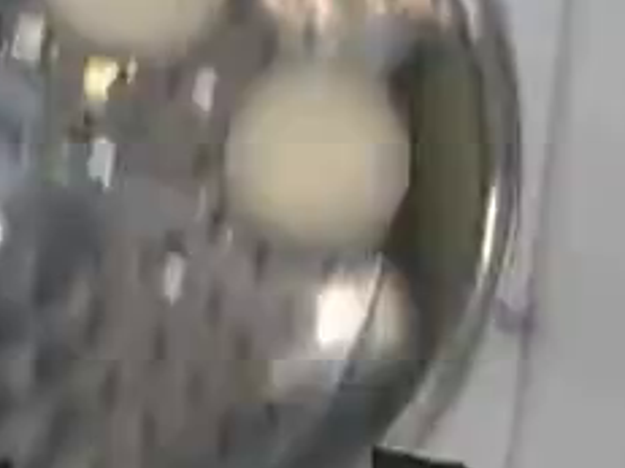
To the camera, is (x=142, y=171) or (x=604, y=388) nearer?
(x=142, y=171)

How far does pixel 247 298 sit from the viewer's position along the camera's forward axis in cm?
35.3

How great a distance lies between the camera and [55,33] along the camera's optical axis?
1.081 ft

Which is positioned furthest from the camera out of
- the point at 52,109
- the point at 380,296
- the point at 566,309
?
the point at 566,309

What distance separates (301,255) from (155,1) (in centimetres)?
11.5

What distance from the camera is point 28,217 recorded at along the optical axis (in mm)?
314

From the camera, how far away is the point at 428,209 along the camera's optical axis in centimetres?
35.8

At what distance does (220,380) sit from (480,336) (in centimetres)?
9.8

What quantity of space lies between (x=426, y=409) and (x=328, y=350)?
6.5cm

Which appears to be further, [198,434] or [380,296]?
[380,296]

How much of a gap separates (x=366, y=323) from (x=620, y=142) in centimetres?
33.5

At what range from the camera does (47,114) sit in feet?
1.061

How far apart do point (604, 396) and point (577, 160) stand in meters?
0.154

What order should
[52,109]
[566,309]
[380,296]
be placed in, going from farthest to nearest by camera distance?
1. [566,309]
2. [380,296]
3. [52,109]

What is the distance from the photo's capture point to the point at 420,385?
0.317m

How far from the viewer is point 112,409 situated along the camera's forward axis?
32.1 cm

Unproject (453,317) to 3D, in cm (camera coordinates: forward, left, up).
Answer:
(33.0, -4.9, -3.0)

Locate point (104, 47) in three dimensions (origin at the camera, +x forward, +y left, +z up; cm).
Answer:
(32.7, 7.9, 7.0)

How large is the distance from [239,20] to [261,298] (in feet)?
0.375

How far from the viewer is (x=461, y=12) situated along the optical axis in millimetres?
340

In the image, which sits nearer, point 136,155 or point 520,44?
point 136,155

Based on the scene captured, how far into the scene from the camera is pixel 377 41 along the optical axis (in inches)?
14.63

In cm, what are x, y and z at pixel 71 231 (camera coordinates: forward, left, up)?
(32.2, 9.0, 0.1)
